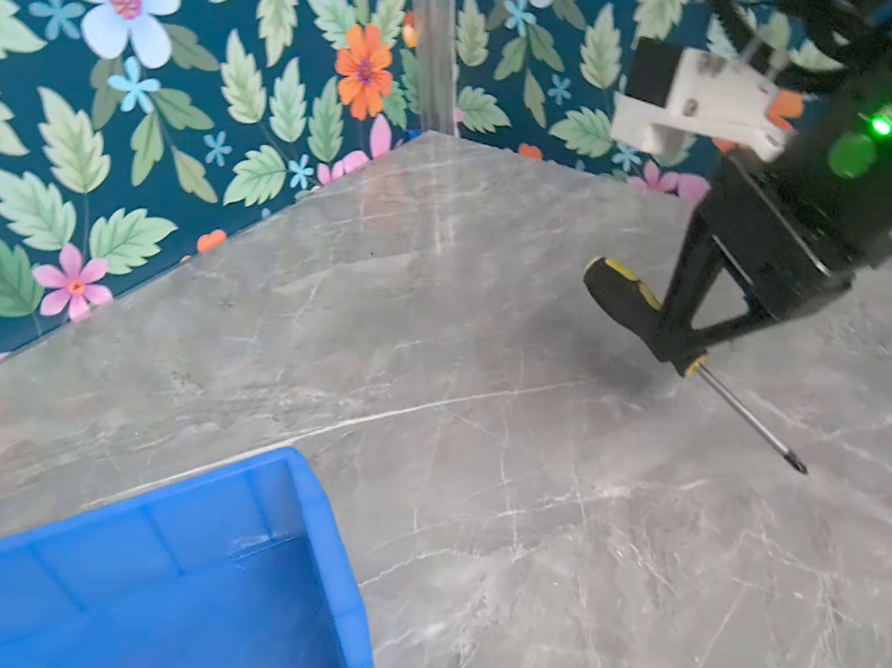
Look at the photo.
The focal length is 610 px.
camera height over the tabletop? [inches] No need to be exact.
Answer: 11 in
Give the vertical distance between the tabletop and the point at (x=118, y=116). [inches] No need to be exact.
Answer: 4 in
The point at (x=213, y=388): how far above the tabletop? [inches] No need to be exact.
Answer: 0 in
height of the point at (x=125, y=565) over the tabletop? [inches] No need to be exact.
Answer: 1 in
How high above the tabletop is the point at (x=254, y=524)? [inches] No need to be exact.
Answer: 1 in
